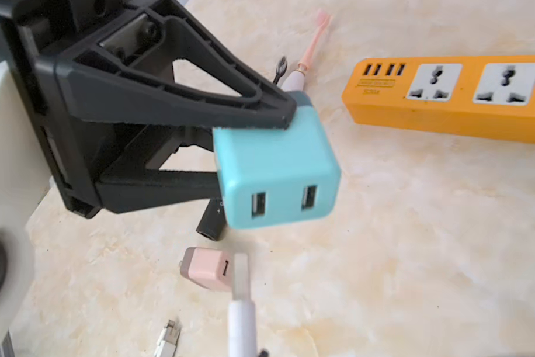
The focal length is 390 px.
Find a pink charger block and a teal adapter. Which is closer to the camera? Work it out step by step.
Pink charger block: pixel (205, 263), depth ≈ 34.5 cm
Teal adapter: pixel (275, 166), depth ≈ 12.7 cm
Depths: 12.7 < 34.5
Closer: teal adapter
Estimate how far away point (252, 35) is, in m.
0.562
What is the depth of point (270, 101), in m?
0.141
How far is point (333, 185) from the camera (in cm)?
13.0
